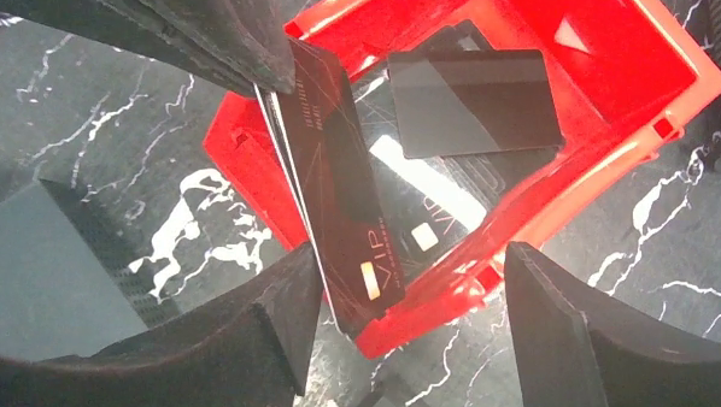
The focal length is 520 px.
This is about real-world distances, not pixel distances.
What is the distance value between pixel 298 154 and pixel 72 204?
15.9cm

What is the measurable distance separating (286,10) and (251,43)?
168 mm

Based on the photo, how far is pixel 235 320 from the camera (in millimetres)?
90

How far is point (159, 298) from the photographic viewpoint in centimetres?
26.2

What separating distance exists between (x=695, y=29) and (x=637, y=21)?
0.355 ft

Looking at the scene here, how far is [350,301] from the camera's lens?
0.16 metres

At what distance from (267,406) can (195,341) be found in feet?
0.09

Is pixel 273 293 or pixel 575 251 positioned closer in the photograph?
pixel 273 293

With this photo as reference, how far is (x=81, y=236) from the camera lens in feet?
0.79

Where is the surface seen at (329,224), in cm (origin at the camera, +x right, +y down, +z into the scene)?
(-0.9, 0.6, 15.5)

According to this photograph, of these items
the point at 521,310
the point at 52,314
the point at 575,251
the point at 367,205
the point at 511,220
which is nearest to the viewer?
the point at 521,310

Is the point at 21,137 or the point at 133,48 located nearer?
the point at 133,48

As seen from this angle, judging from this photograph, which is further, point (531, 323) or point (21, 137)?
point (21, 137)

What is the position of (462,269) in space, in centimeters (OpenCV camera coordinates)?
(3.9, 2.5, 19.7)

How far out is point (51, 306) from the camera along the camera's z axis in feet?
0.78

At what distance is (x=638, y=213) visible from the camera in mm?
259

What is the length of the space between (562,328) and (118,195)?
235mm

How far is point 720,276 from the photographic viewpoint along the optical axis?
0.838 ft

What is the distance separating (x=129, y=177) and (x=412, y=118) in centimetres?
14.1

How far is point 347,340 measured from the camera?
258 mm

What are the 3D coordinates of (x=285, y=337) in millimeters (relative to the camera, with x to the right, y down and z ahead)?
(-15, 28, 111)

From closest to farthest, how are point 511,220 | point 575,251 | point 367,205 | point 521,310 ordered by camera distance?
point 521,310 < point 367,205 < point 511,220 < point 575,251

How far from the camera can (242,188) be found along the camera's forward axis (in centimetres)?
23.2
